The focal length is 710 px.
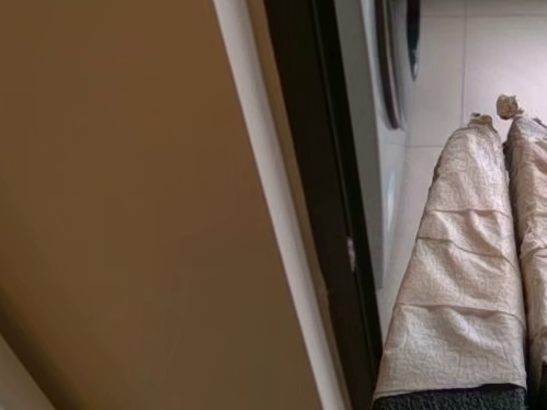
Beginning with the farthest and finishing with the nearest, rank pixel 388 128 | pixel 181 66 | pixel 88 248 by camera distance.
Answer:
pixel 388 128 → pixel 88 248 → pixel 181 66

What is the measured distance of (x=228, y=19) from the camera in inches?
20.02

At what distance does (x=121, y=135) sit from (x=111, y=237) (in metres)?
0.130

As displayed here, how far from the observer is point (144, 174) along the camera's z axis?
0.615 metres

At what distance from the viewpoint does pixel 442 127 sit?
5.487 ft

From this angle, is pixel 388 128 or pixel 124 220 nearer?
pixel 124 220

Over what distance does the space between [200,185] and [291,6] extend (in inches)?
6.39

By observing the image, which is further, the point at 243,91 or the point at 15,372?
the point at 15,372

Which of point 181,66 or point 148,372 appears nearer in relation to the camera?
point 181,66

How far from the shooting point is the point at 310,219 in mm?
741

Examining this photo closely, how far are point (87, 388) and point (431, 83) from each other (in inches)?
48.36

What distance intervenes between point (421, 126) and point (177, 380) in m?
1.035

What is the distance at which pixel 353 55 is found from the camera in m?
0.970

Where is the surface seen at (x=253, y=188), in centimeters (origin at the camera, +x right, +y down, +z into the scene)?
(-1.3, -1.4, 59.5)

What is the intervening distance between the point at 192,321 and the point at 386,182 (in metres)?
0.534

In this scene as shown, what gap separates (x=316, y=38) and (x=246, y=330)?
12.25 inches

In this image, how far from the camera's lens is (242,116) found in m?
0.544

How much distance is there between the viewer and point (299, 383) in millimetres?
796

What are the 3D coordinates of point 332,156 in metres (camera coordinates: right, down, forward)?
(0.057, -0.045, 0.671)

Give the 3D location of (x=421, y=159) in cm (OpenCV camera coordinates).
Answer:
(33.8, -10.3, 160.2)

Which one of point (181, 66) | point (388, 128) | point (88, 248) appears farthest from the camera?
point (388, 128)

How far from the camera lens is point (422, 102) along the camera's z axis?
5.816 feet

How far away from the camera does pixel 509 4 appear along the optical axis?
2.094 m
